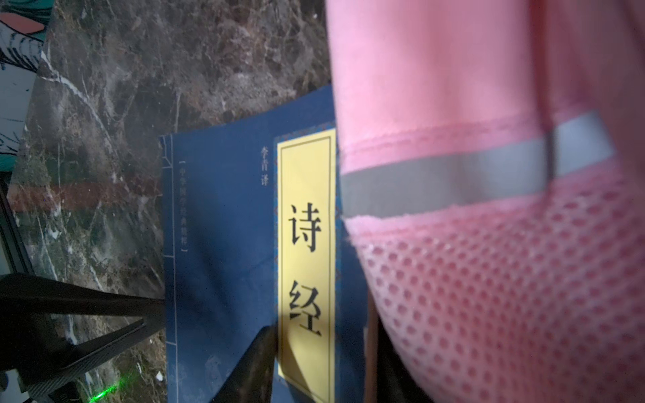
Along where the gripper points, the separation between its tips and the book at 223,244 is thirty-four millimetres.
To line up on the book at 223,244, the camera view shows the gripper should go up.
From the hand's current position, the book at 223,244 is to the left.
